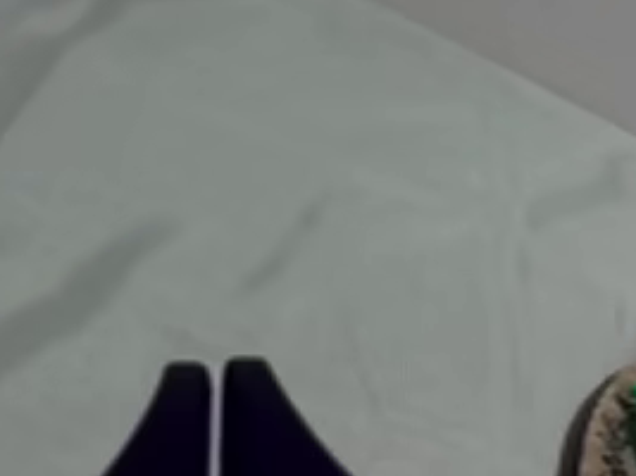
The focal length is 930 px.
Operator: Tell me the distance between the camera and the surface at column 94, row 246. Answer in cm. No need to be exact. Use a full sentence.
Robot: The camera is 40 cm from the surface at column 94, row 246.
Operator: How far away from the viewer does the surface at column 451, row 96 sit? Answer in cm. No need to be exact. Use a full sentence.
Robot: The camera is 62 cm from the surface at column 451, row 96.
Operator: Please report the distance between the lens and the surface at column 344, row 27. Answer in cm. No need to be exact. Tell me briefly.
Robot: It's about 62 cm away.
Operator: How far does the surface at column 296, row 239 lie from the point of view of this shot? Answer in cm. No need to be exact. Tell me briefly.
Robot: Around 45 cm.
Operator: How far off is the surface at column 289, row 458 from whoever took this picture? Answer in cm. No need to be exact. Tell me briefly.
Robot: Close to 10 cm.
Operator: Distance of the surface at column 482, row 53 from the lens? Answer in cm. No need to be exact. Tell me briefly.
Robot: 68 cm from the camera.
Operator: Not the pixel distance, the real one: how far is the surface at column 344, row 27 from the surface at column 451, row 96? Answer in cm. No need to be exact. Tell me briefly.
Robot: The distance is about 9 cm.
